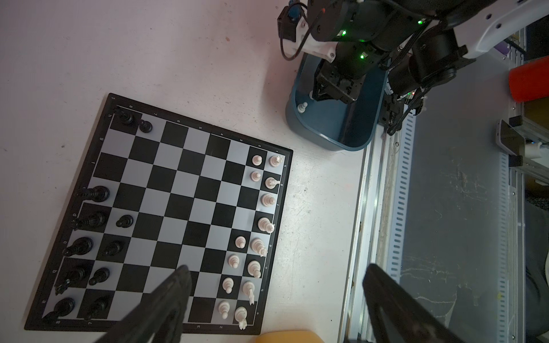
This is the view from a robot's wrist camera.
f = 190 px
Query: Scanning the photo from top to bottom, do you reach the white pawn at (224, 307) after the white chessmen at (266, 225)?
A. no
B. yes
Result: B.
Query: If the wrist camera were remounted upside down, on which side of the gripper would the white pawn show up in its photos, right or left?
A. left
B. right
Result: B.
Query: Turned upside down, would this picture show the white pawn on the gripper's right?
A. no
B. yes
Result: B.
